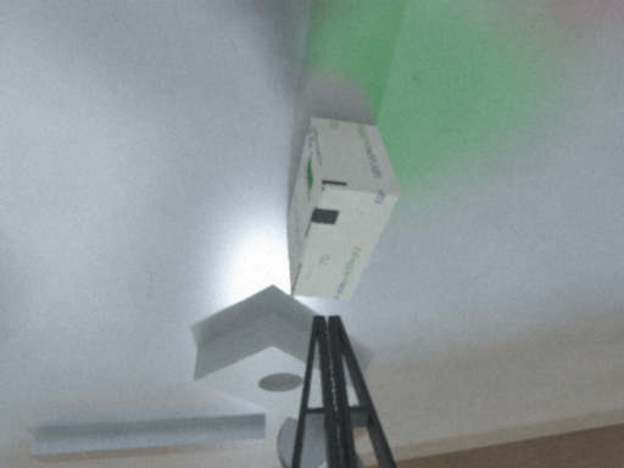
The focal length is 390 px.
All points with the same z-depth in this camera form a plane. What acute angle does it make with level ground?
46 deg.
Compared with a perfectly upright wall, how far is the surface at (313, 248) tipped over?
89 deg.
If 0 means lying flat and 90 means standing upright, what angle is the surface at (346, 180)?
88 deg.
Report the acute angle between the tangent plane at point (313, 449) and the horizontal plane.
90 deg.
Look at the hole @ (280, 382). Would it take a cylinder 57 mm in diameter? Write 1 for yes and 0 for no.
0
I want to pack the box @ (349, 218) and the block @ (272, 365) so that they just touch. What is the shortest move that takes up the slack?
70 mm.
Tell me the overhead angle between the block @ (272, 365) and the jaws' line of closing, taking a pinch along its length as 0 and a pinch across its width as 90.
53 deg.
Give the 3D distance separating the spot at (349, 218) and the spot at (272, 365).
138 mm.
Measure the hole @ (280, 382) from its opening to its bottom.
9 mm.
